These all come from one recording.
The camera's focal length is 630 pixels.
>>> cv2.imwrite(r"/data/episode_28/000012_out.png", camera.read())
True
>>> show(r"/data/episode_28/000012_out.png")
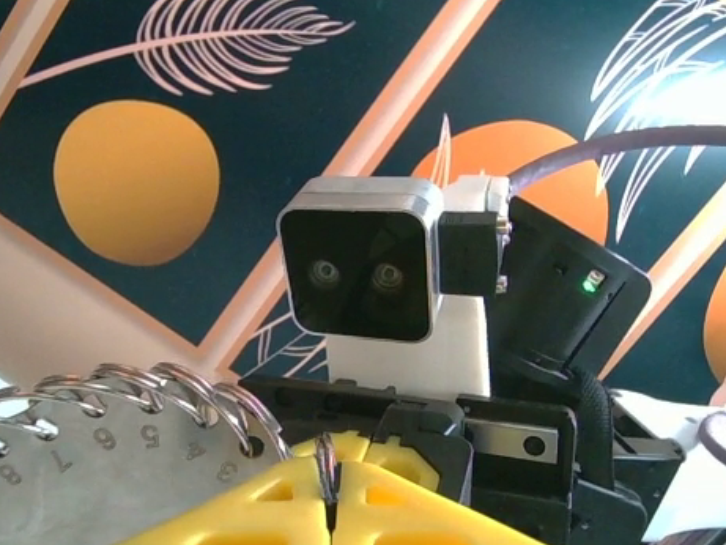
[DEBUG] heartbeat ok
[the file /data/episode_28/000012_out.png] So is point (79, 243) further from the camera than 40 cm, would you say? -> yes
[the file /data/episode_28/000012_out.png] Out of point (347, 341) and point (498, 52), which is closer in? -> point (347, 341)
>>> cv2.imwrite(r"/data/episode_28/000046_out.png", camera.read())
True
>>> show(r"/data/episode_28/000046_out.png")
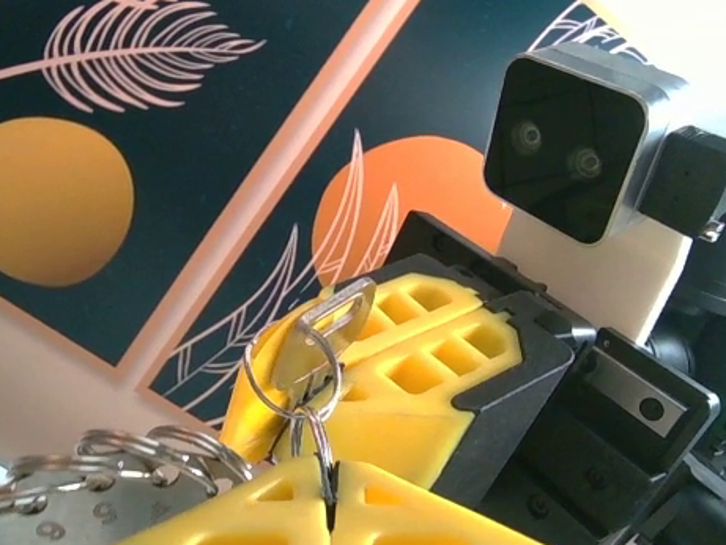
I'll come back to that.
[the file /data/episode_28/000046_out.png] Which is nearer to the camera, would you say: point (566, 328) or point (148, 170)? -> point (566, 328)
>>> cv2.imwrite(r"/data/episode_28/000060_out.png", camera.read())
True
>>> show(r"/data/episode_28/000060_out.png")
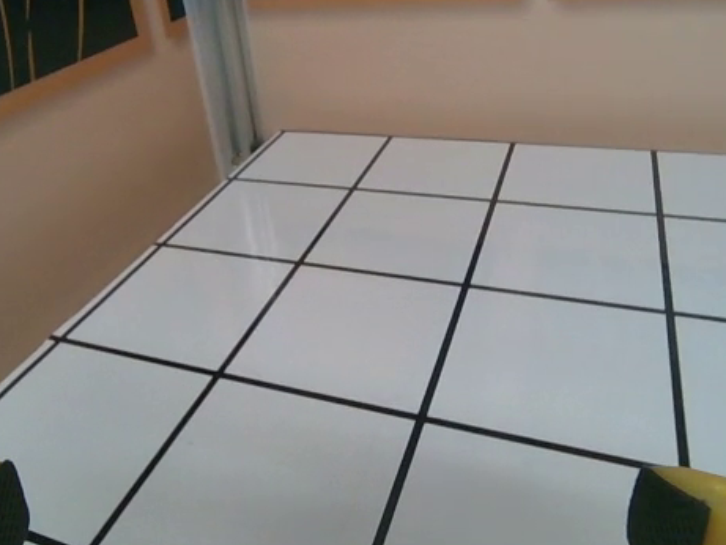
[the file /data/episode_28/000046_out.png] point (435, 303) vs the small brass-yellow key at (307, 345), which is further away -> point (435, 303)
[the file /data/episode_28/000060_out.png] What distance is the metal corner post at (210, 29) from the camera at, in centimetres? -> 51.6 cm
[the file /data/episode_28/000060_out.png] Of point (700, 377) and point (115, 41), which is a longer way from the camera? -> point (115, 41)
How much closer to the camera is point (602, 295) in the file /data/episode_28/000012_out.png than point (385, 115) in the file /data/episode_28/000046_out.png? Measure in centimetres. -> 41.2 cm
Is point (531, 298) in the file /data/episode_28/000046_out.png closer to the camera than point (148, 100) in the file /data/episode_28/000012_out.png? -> yes
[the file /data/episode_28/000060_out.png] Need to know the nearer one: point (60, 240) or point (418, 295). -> point (418, 295)
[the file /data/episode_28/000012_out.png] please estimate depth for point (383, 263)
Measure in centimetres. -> 17.1 cm
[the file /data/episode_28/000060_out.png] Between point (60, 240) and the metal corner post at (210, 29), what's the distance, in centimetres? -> 23.3 cm
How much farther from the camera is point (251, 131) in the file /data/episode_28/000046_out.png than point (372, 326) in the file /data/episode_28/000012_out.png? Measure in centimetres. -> 45.8 cm
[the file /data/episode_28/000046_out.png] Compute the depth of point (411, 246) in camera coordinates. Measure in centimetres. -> 20.7 cm
